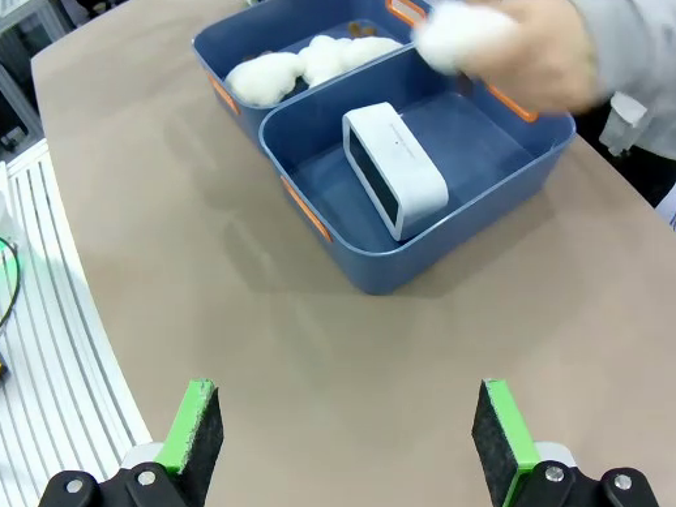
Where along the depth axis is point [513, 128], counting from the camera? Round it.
About 51 centimetres.

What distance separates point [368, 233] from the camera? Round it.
About 48 centimetres.

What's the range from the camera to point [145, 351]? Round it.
About 44 centimetres.

